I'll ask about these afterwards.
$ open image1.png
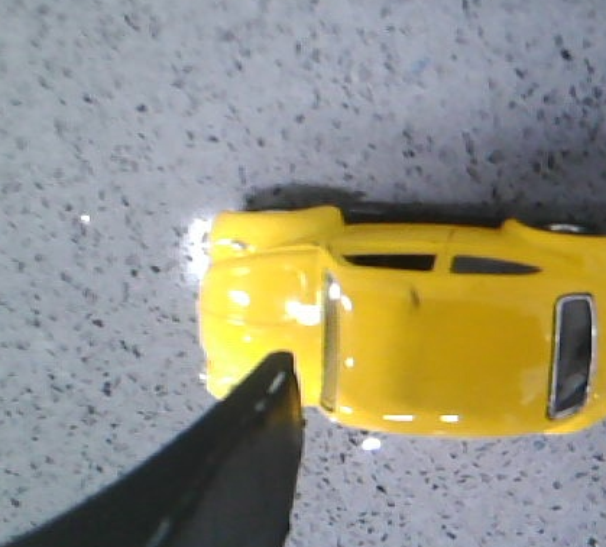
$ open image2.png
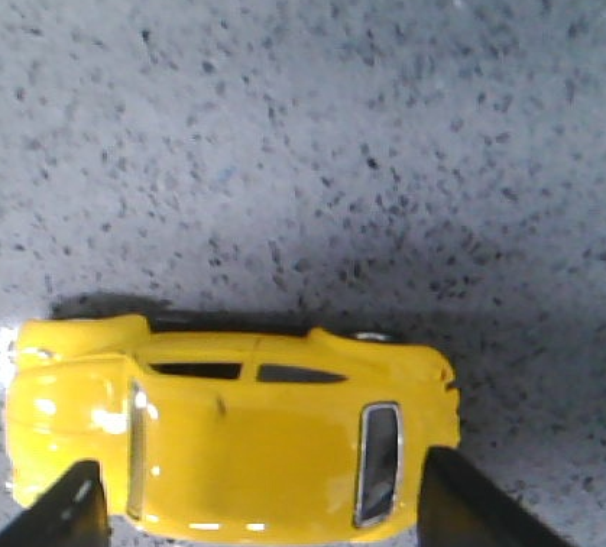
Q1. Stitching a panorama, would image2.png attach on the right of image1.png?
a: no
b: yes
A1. b

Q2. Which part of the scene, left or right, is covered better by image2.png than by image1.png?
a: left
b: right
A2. b

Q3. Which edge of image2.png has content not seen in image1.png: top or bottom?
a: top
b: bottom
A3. a

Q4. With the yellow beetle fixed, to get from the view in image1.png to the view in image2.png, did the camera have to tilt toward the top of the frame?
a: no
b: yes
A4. b

